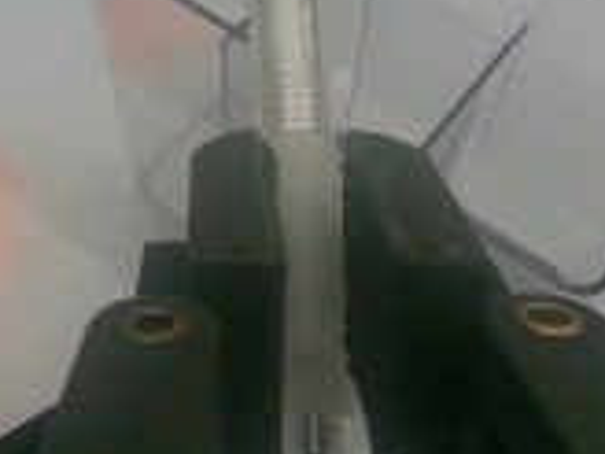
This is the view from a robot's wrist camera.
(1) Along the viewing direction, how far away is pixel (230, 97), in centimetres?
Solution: About 17 cm.
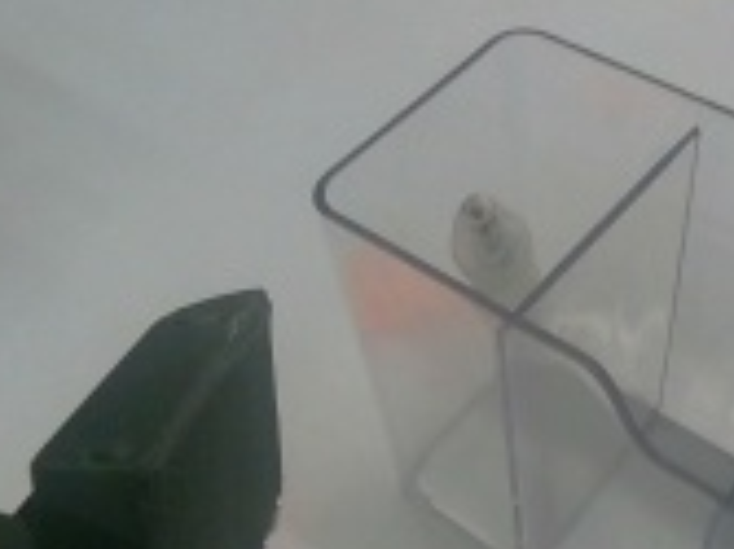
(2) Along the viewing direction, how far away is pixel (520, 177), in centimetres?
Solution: About 20 cm.
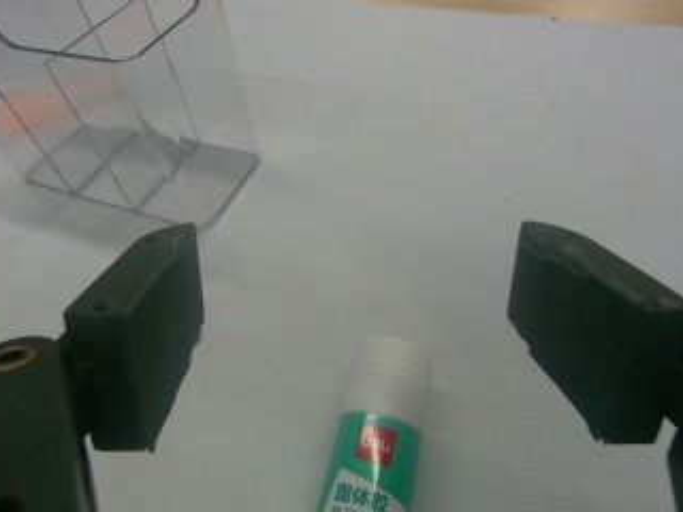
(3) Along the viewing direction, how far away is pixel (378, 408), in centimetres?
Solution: About 14 cm.
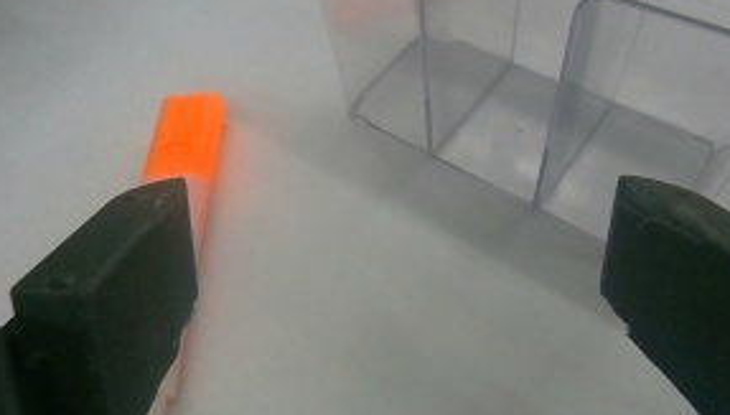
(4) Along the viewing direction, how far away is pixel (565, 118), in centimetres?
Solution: About 14 cm.
